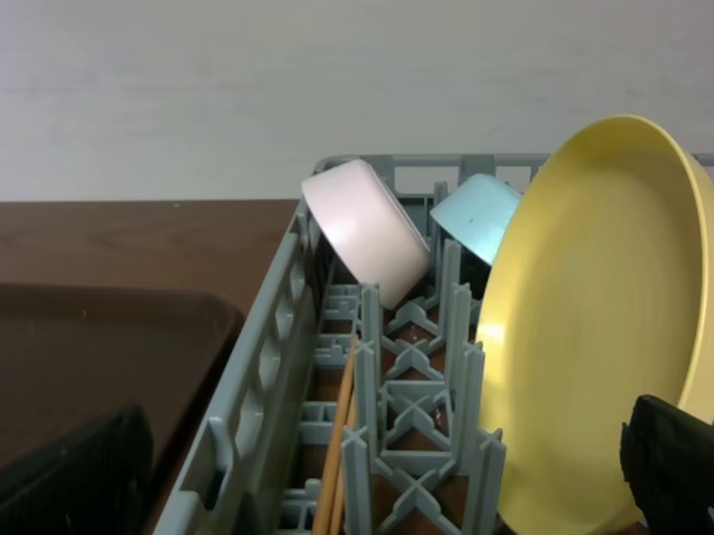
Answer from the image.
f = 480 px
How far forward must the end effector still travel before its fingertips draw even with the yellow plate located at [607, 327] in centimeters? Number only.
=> 11.7
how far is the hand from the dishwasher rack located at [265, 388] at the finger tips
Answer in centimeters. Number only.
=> 16.1
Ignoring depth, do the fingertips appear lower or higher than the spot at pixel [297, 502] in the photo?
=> higher
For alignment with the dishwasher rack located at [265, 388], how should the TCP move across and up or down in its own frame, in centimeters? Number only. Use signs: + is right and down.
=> -5.8, 8.6
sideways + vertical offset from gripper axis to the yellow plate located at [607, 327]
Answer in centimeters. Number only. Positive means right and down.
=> 10.3, 4.6
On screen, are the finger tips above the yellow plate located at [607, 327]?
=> no
